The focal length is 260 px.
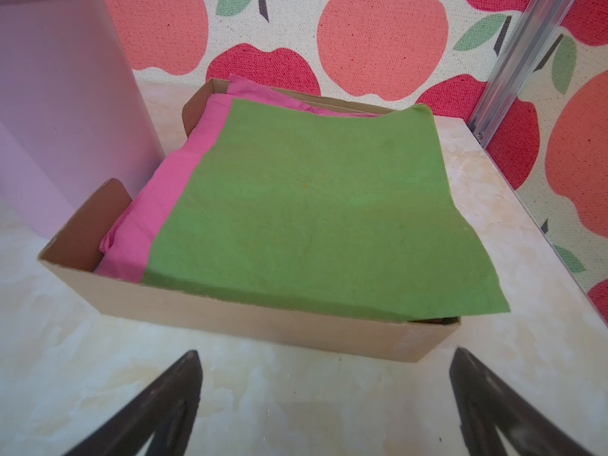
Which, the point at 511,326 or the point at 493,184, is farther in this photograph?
the point at 493,184

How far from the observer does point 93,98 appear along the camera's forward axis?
0.156 meters

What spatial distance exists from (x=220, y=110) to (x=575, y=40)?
41.9cm

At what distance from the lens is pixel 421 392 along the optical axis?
0.152 m

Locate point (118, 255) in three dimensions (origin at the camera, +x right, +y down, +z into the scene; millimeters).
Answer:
(-105, 14, 157)

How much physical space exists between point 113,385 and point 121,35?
0.429 meters

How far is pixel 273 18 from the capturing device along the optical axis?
34.3 centimetres

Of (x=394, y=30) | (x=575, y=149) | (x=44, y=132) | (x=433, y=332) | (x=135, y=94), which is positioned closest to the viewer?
(x=433, y=332)

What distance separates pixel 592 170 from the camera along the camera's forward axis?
9.71 inches

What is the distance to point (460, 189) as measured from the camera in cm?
26.9

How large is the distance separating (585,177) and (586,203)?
28 millimetres

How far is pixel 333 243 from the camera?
16.3 centimetres

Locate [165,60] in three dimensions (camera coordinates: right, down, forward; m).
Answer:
(-0.205, -0.235, 0.391)

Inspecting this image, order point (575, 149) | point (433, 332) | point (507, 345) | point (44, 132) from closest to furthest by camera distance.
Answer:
1. point (433, 332)
2. point (44, 132)
3. point (507, 345)
4. point (575, 149)

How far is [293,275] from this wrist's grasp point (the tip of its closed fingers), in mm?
56

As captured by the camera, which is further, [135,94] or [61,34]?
[135,94]

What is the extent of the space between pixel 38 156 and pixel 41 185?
0.069ft

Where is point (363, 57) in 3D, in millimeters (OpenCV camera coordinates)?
(91, -240, 365)

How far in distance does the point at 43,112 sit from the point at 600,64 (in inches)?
18.87

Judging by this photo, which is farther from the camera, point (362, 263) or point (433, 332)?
point (362, 263)

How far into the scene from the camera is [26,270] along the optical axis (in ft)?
0.630

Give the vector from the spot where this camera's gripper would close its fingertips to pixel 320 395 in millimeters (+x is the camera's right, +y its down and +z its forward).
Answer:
(3, 43, 54)

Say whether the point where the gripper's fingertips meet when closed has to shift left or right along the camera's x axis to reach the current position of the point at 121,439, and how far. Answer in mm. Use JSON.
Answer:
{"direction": "left", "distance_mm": 53}

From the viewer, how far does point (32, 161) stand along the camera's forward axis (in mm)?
156

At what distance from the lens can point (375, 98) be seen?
15.94 inches

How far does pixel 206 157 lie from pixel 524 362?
0.880 ft

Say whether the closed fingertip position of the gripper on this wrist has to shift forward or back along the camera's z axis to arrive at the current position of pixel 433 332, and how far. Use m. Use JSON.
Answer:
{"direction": "forward", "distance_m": 0.027}
